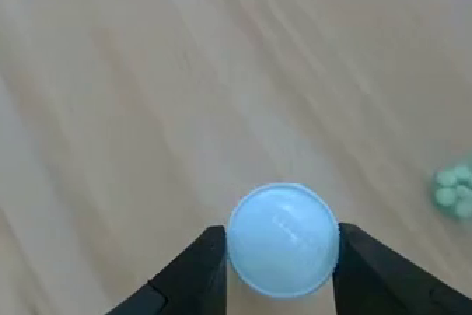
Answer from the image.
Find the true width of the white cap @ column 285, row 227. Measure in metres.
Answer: 0.024m.
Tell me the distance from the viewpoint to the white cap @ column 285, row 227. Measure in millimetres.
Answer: 100mm.
